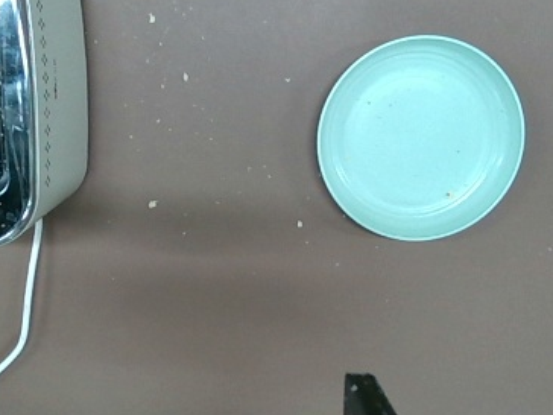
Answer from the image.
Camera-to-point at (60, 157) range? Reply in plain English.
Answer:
Seen from the camera, the point at (60, 157) lies at a depth of 0.465 m.
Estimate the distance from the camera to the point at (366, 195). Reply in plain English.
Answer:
The distance from the camera to the point at (366, 195) is 0.600 m.
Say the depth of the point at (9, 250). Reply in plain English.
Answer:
The camera is separated from the point at (9, 250) by 0.589 m.
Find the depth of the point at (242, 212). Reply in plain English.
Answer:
From the lens, the point at (242, 212) is about 0.601 m away.
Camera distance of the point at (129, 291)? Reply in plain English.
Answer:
The point at (129, 291) lies at roughly 0.610 m from the camera.
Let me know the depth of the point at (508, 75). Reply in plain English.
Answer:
The depth of the point at (508, 75) is 0.592 m.
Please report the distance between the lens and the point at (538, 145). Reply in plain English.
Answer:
The distance from the camera to the point at (538, 145) comes out to 0.610 m.
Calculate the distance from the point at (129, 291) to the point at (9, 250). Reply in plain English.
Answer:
Between the point at (129, 291) and the point at (9, 250), the distance is 0.132 m.
